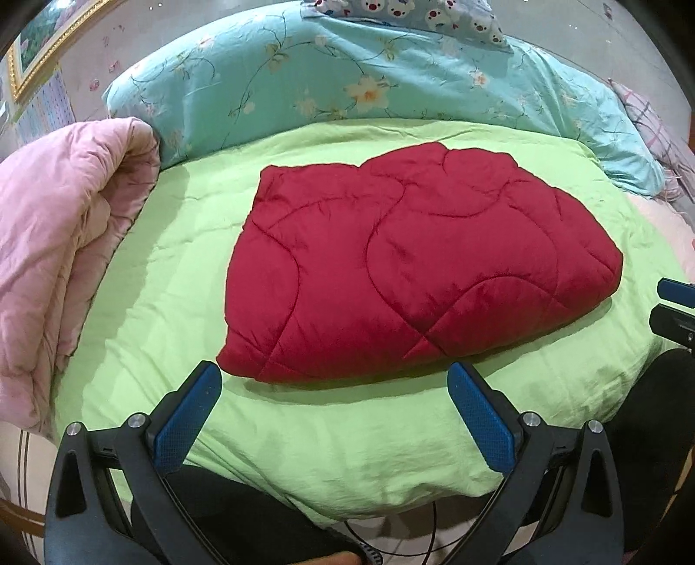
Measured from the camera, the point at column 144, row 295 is 0.358 metres away.
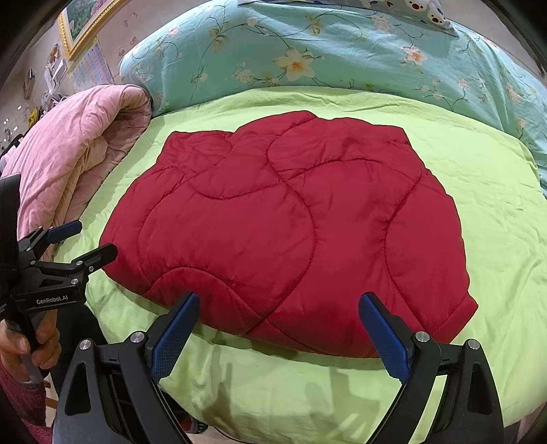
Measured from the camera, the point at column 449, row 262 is 0.130 metres away.
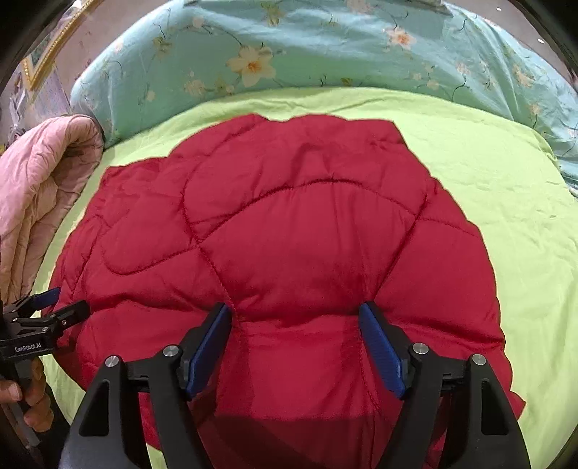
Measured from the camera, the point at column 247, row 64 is 0.348 metres away.
